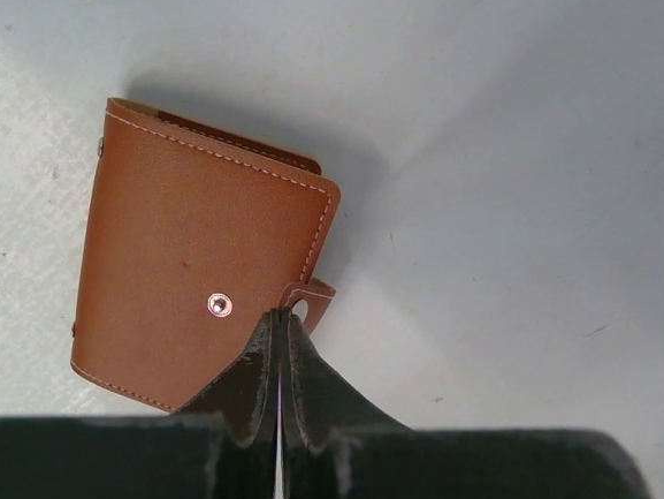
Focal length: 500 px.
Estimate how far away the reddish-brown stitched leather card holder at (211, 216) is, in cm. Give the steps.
Real size ≈ 8.5 cm
Edge pixels: (85, 244), (329, 286)
Apparent size = √((329 - 85)² + (286 - 244)²) = 248 px
Depth = focal length · real size / apparent size = 500 · 8.5 / 248 = 17.1 cm
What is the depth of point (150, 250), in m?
0.165
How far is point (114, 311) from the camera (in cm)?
17.6
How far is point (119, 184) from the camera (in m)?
0.158
